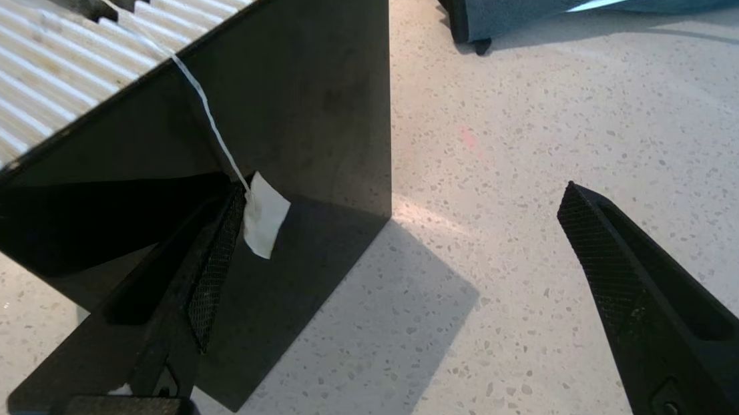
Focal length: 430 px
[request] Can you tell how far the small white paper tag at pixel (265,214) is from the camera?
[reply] Maybe 5.6 in.
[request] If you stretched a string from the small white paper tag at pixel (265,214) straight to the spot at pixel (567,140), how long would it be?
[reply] Somewhere around 8.4 in.
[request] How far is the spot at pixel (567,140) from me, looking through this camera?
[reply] Depth: 10.8 in.
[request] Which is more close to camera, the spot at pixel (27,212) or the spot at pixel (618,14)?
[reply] The spot at pixel (27,212) is in front.
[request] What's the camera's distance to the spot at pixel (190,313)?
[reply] Close to 3.2 in.
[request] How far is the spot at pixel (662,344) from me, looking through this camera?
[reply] Somewhere near 2.9 in.
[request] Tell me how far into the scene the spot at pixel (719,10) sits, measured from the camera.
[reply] Its depth is about 14.0 in.
